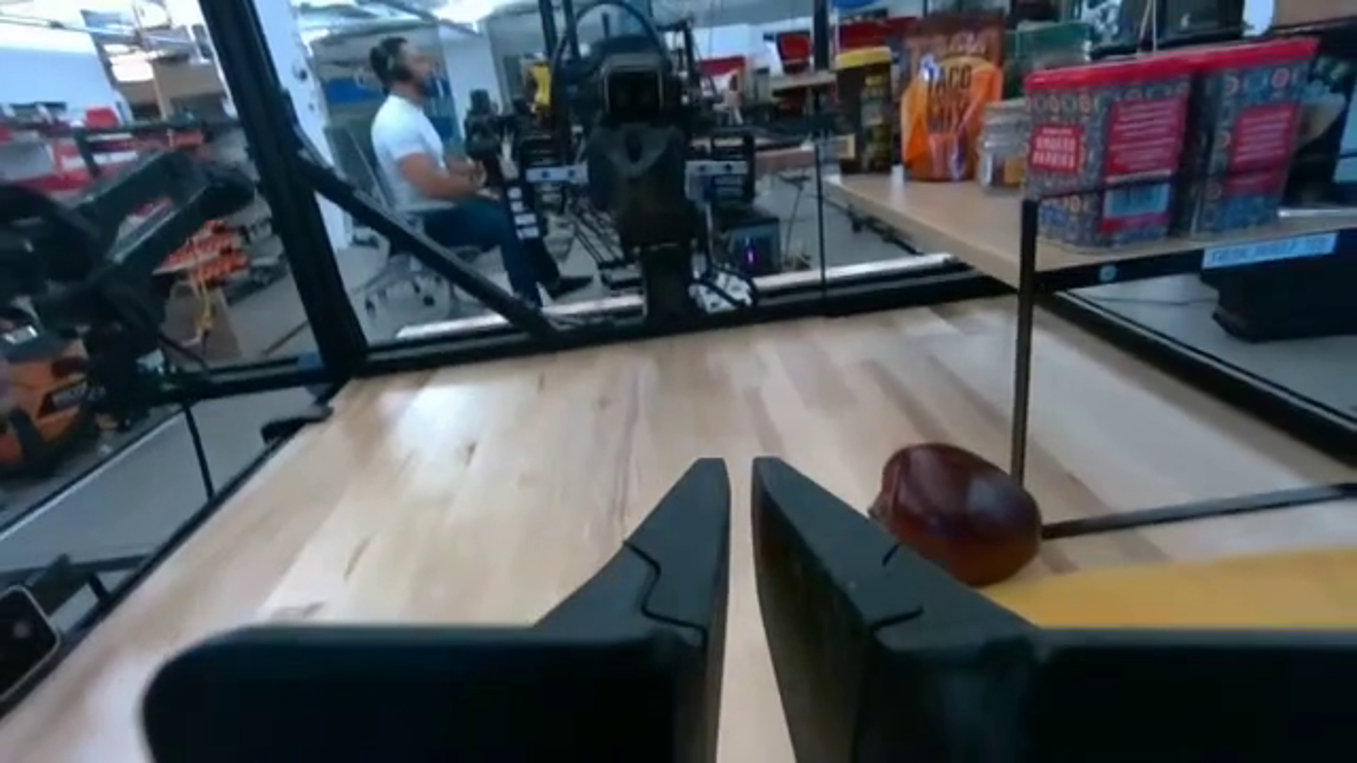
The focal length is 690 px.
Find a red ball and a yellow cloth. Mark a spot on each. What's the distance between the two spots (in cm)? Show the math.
Red ball: at (955, 507), depth ≈ 31.0 cm
Yellow cloth: at (1279, 590), depth ≈ 28.9 cm
Offset in the image plane ≈ 13.3 cm
Depth offset = 31.0 - 28.9 = 2.1 cm
Total distance = √(offset in the image plane² + depth offset²) = √(13.3² + 2.1²) = 13.5 cm
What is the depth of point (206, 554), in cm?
43.4
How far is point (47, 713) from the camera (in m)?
0.325
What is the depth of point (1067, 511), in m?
0.364
